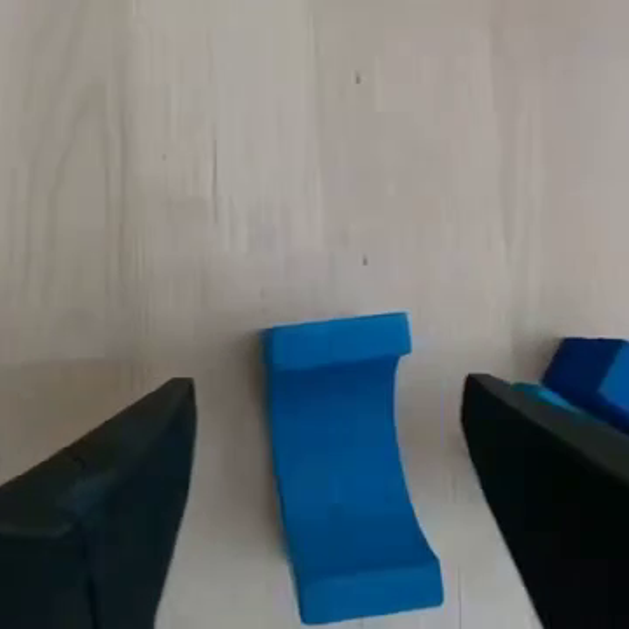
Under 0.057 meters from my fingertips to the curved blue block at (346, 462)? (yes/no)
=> Yes.
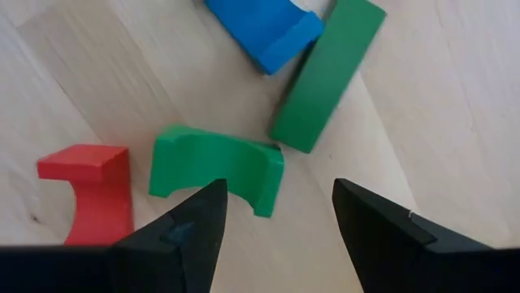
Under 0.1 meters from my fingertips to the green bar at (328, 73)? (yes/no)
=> Yes.
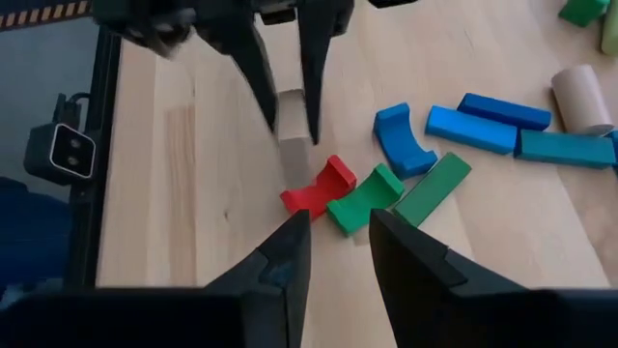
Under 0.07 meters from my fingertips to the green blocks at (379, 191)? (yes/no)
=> No.
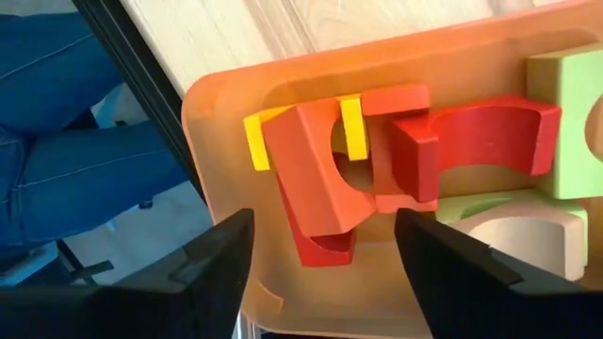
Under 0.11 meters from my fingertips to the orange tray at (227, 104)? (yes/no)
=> Yes.
